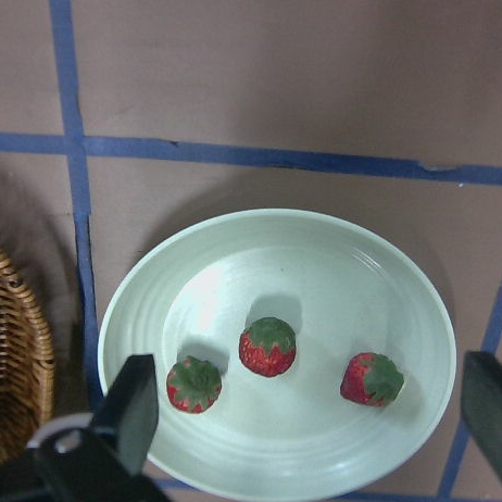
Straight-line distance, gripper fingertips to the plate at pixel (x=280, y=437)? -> 0.185 m.
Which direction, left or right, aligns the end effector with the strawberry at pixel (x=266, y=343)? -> Left.
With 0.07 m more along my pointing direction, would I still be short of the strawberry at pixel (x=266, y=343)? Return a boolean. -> True
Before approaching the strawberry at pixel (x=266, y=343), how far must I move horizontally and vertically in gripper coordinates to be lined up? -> Left by 0.016 m and down by 0.038 m.
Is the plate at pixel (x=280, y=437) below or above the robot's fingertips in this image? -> Below.
